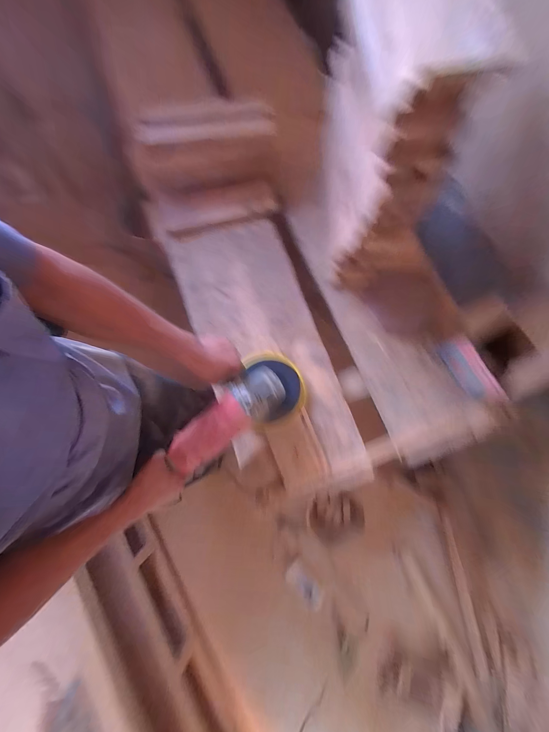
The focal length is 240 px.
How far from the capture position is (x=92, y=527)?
35.0cm

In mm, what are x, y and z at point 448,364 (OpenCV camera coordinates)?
(410, -4, 554)

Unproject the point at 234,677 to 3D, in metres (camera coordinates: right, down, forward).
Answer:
(-0.182, 1.426, 1.080)

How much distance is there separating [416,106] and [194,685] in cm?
183.6

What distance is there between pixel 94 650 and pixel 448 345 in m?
1.363

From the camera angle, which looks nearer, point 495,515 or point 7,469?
point 7,469

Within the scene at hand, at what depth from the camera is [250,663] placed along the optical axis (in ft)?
3.749

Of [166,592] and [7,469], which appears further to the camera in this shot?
[166,592]

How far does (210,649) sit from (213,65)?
2766 mm

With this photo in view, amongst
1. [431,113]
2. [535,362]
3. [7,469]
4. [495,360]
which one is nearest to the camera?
[7,469]

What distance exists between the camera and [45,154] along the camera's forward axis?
1368mm

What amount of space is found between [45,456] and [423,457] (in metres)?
0.678

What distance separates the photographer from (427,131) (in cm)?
32.9

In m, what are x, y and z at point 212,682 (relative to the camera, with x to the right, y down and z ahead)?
(-0.266, 1.349, 1.004)

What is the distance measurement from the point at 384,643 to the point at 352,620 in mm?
149

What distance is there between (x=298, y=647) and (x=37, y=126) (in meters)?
3.072

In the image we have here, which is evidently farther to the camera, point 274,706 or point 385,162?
point 274,706

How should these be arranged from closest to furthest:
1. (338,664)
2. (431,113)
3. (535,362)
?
(431,113) → (535,362) → (338,664)

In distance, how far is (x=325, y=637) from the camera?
1.163 meters

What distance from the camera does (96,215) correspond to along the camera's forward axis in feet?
5.099

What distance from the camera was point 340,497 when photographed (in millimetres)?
1211

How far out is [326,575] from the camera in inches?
43.02

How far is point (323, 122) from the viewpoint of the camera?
0.723 meters
